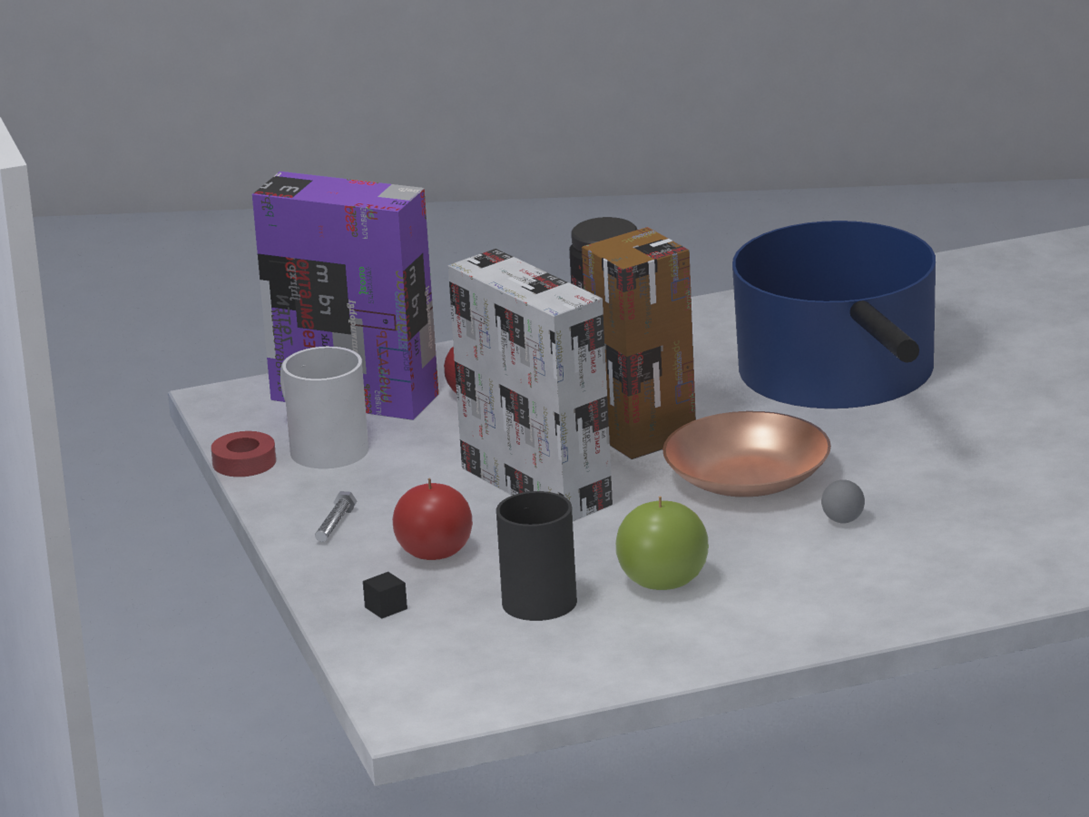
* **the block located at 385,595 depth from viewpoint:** 11.2 feet
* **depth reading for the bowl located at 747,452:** 12.1 feet
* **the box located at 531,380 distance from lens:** 11.6 feet
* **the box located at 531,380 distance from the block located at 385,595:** 0.9 feet
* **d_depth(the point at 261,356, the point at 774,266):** 6.0 feet
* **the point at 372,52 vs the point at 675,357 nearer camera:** The point at 675,357
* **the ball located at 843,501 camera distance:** 11.6 feet
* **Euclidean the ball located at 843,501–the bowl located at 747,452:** 0.6 feet
